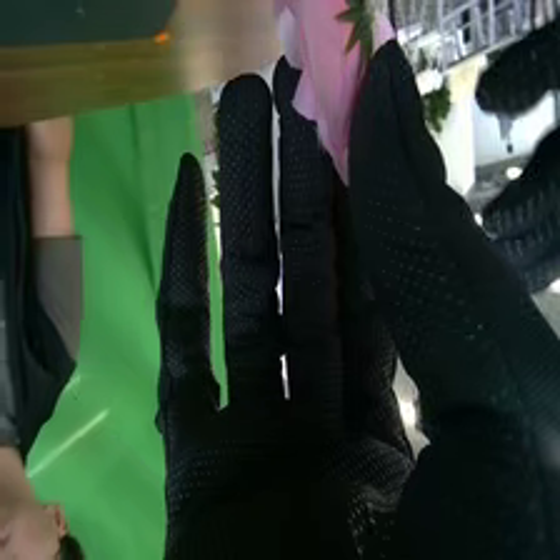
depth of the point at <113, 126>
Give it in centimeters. 108.3 centimeters.
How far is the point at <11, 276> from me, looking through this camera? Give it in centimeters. 55.2 centimeters.
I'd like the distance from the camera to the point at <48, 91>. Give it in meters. 0.266 meters.
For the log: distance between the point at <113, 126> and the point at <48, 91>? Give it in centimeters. 95.3 centimeters.
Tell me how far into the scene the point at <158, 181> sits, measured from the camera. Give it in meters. 1.212 meters.
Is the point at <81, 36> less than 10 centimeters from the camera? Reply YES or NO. NO.
